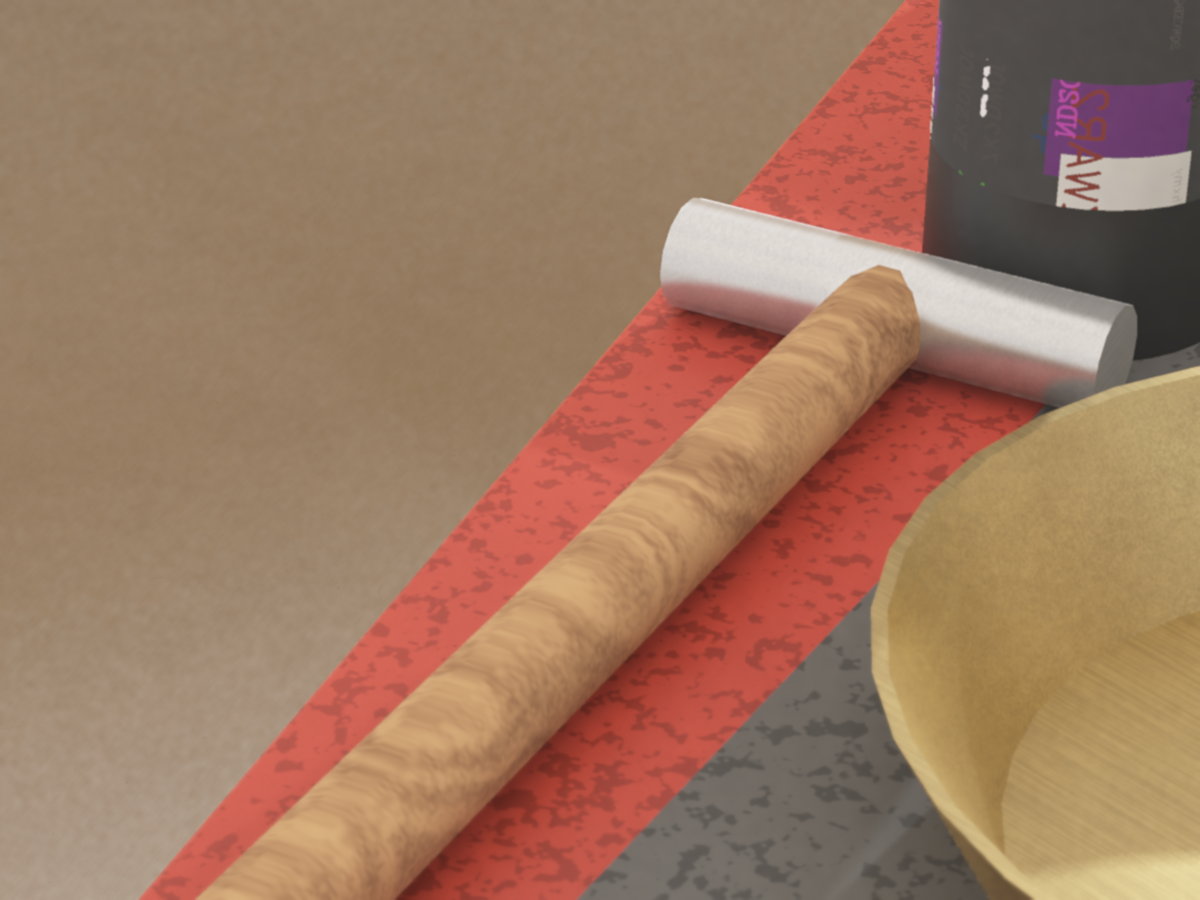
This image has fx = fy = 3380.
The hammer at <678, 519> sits 2.3 ft from the camera.
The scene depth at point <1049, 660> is 2.2 ft.
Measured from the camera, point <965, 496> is 2.2 ft away.
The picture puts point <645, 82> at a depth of 10.6 ft.
